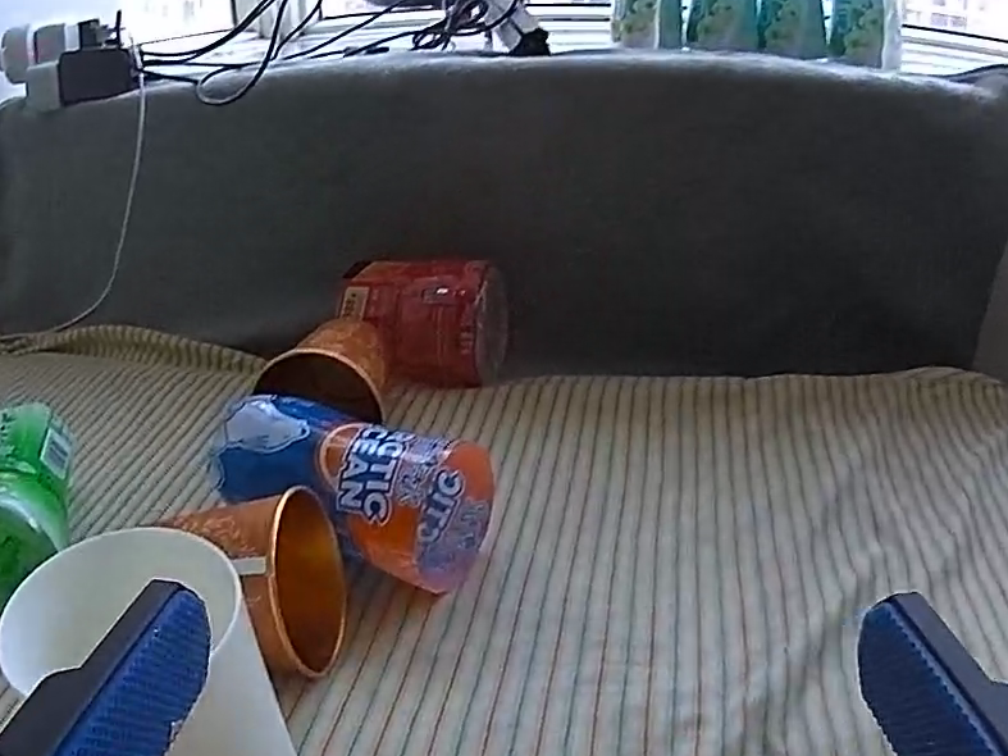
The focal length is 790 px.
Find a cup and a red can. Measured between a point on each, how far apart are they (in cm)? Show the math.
Cup: at (313, 575), depth ≈ 31.0 cm
Red can: at (441, 315), depth ≈ 47.1 cm
Gap across the image ≈ 12.3 cm
Depth gap = 47.1 - 31.0 = 16.1 cm
Straight-line distance = sqrt(gap across the image^2 + depth gap^2) = sqrt(12.3^2 + 16.1^2) = 20.3 cm
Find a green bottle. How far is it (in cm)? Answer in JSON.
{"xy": [7, 518], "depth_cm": 28.5}
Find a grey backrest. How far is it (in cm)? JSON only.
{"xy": [675, 210], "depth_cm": 49.2}
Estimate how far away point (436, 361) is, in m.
0.477
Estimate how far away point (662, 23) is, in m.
0.601
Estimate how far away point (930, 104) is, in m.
0.434
